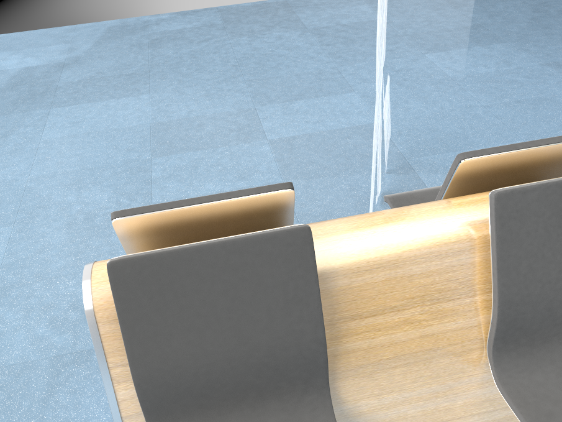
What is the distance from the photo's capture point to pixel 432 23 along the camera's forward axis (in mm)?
5050

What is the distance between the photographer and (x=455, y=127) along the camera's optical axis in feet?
11.4

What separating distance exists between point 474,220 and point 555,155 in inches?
14.3

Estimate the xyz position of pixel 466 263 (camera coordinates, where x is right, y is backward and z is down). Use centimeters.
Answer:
(51, -150, 14)

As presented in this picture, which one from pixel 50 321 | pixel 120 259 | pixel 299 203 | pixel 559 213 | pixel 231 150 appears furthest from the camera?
pixel 231 150

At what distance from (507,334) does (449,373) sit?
0.20 metres

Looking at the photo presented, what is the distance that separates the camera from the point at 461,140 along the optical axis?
132 inches

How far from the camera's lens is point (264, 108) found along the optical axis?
3887 millimetres

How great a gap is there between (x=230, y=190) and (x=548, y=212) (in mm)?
1932

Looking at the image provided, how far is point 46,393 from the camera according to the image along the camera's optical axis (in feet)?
6.79

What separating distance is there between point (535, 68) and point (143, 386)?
3849 mm

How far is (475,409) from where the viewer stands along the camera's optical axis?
1.63m

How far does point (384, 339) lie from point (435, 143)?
2.09 metres

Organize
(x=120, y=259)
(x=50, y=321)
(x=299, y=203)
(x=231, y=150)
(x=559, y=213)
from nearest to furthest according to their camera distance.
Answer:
(x=120, y=259) < (x=559, y=213) < (x=50, y=321) < (x=299, y=203) < (x=231, y=150)

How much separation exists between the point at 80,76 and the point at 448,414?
160 inches

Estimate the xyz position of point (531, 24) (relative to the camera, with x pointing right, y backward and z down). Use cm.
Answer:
(220, -486, -164)

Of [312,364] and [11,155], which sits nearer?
[312,364]

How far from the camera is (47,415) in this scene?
199 cm

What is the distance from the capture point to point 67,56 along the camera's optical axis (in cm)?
501

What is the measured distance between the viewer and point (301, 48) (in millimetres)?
4782

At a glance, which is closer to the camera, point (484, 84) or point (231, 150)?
point (231, 150)

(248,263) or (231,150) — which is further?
(231,150)

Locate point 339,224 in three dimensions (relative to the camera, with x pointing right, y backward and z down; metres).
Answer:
(0.16, -1.50, 0.04)
